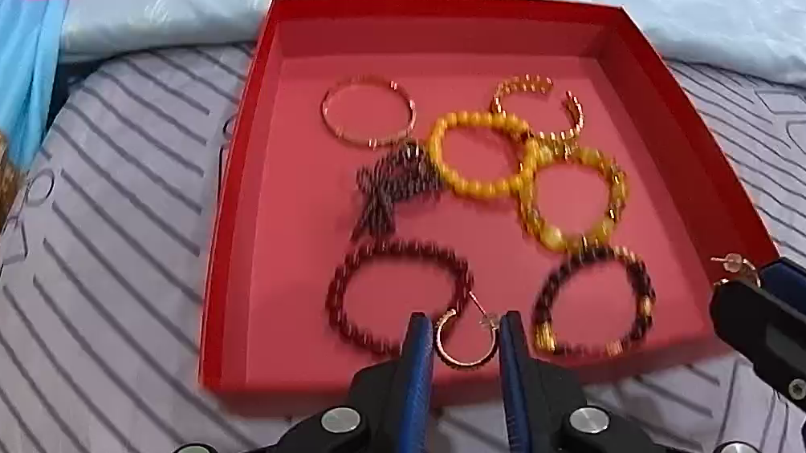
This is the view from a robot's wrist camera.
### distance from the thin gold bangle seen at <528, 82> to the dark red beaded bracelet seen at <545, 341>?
0.178m

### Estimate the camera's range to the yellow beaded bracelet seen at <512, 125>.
0.280m

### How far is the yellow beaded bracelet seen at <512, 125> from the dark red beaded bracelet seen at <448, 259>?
0.093m

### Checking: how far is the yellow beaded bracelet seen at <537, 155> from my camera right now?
0.264m

